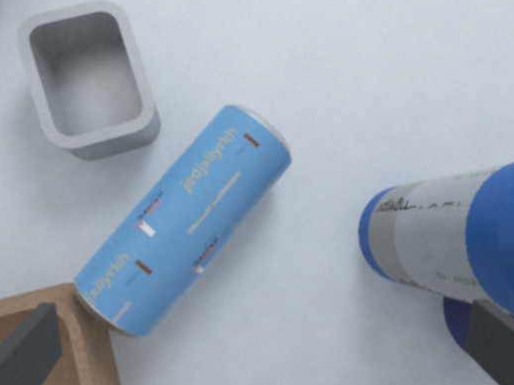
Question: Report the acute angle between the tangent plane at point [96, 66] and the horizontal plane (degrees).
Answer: 0

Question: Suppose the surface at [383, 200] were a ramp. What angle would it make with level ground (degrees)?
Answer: 89

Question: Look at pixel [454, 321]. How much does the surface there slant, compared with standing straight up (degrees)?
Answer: 6

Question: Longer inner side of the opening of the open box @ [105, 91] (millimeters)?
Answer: 64

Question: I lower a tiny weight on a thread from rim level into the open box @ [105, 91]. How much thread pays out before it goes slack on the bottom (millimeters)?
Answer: 31

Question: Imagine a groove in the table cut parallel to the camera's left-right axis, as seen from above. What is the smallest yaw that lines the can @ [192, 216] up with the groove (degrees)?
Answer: 51

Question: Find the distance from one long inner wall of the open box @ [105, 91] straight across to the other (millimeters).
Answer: 48

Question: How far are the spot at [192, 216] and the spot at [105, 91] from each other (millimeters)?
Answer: 108

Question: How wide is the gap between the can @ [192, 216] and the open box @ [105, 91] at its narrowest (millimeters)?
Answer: 23

